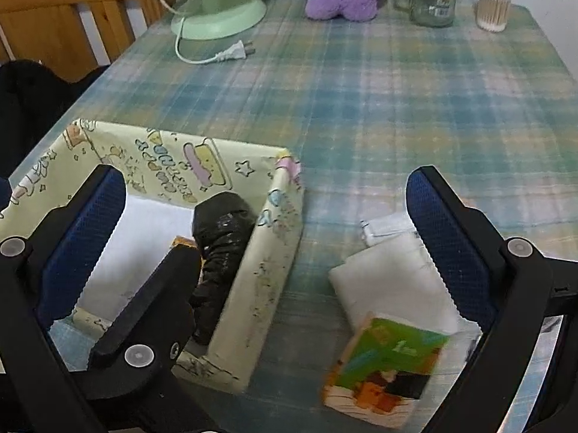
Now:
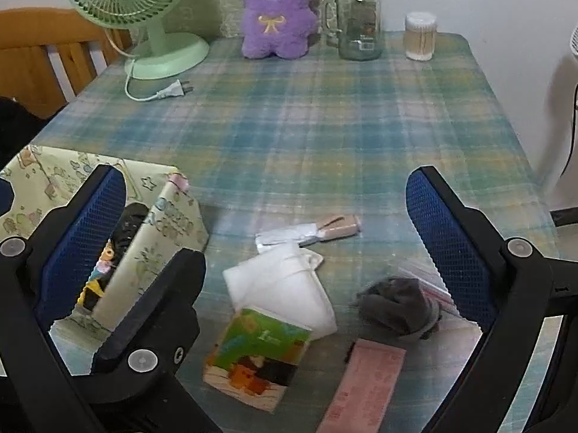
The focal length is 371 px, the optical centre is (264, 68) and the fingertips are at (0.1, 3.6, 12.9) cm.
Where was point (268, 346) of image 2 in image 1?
[403, 358]
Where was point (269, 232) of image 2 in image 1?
[379, 221]
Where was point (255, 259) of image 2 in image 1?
[366, 254]
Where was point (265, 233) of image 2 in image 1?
[375, 222]
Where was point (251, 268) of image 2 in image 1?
[365, 266]
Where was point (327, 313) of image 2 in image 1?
[453, 312]
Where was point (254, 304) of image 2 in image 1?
[383, 311]
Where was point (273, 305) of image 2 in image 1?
[405, 310]
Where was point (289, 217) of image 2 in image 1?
[392, 201]
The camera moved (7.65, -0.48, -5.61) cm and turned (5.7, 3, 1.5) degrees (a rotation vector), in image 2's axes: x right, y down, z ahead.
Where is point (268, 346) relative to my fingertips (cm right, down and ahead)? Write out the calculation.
Same point in image 1: (403, 358)
Lens distortion: too large to triangulate
Estimated depth ≈ 20.0 cm
Right of the camera ≈ 0.3 cm
Down from the camera ≈ 19.0 cm
From the fingertips = (right, down, depth) - fingertips = (0.3, 19.0, 20.0) - (0.1, 3.6, 12.9) = (0.2, 15.4, 7.1) cm
Would closing now pinch that exact spot? no
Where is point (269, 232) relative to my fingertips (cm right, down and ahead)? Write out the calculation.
Same point in image 1: (379, 221)
Lens distortion: too large to triangulate
Estimated depth ≈ 31.2 cm
Right of the camera ≈ 0.4 cm
Down from the camera ≈ 14.9 cm
From the fingertips = (right, down, depth) - fingertips = (0.4, 14.9, 31.2) - (0.1, 3.6, 12.9) = (0.3, 11.3, 18.3) cm
Would closing now pinch that exact spot? no
